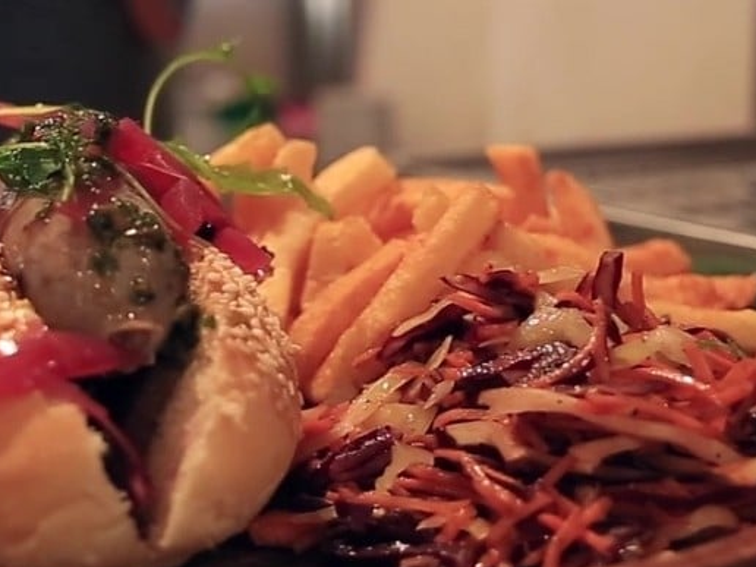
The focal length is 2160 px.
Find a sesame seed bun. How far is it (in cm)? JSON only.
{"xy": [59, 453], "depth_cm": 37.9}
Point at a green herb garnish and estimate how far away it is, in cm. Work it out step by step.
Pixel: (249, 179)
Edges: (163, 144), (331, 207)
Size in the image = √((331 − 163)² + (207 − 144)²) = 179 px
Actual size ≈ 4.1 cm
Depth = focal length × actual size ÷ size in the image = 2160 × 4.1 ÷ 179 = 49.5 cm
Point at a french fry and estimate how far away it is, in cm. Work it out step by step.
Pixel: (408, 289)
Edges: (311, 399), (491, 194)
Size in the image = √((491 − 311)² + (399 − 194)²) = 273 px
Actual size ≈ 6.0 cm
Depth = focal length × actual size ÷ size in the image = 2160 × 6.0 ÷ 273 = 47.5 cm
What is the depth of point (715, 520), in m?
0.391
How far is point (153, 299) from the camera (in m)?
0.388
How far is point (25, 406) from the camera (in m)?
0.382
